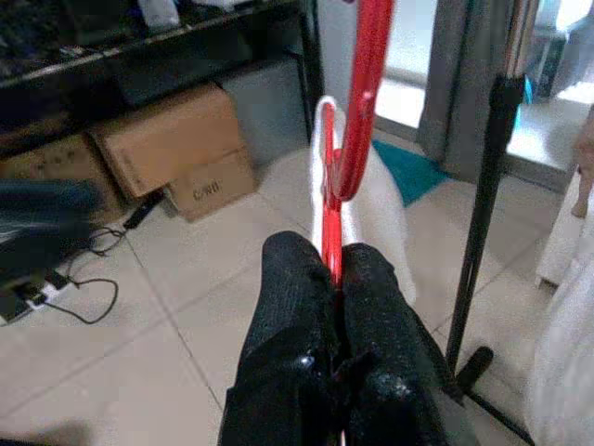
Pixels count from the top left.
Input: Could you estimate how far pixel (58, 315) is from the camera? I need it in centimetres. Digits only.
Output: 118.2
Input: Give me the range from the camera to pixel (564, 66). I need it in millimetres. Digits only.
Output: 1145
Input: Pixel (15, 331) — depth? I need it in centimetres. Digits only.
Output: 116.3
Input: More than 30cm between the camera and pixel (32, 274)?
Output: no
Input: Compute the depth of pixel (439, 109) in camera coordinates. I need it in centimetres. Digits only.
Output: 120.5
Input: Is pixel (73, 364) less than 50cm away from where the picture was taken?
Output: no
